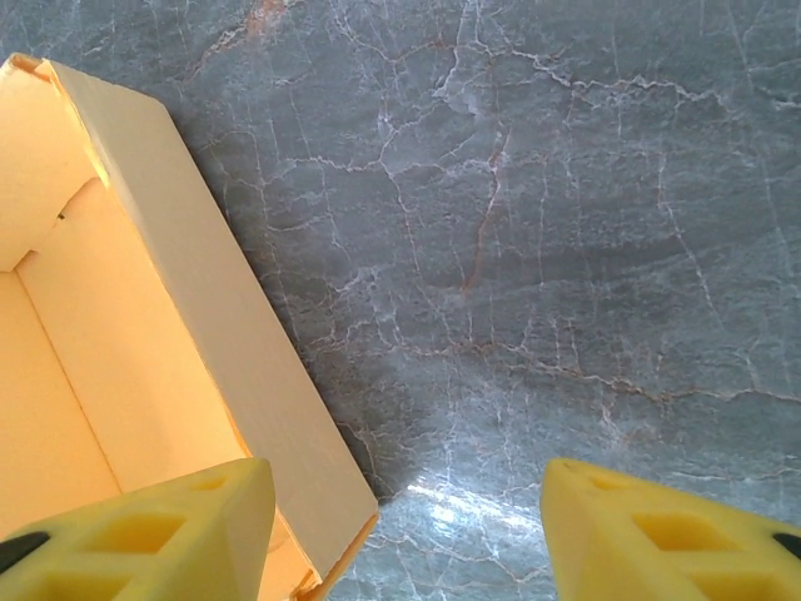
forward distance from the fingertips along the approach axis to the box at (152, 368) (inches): 3
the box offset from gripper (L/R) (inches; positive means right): -3
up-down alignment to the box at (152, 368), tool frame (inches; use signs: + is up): -1
